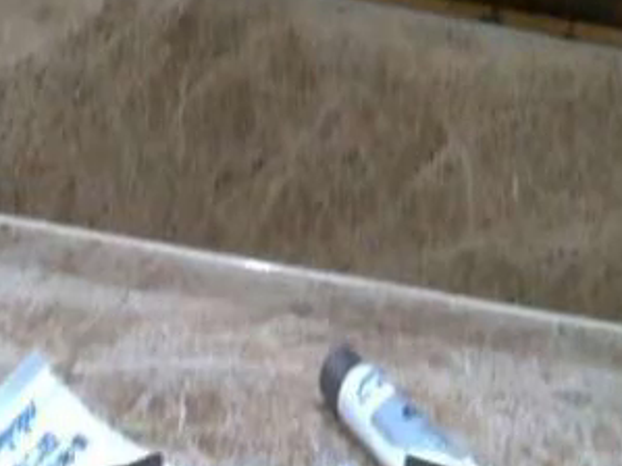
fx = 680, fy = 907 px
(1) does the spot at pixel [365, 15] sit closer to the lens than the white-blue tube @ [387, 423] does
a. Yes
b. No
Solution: b
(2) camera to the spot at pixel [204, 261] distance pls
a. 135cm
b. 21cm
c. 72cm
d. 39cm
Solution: d
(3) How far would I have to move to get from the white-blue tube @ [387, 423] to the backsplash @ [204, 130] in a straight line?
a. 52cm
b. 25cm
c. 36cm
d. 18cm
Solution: d
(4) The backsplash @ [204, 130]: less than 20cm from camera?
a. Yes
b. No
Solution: b
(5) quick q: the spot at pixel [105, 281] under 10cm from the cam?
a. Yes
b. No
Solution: b
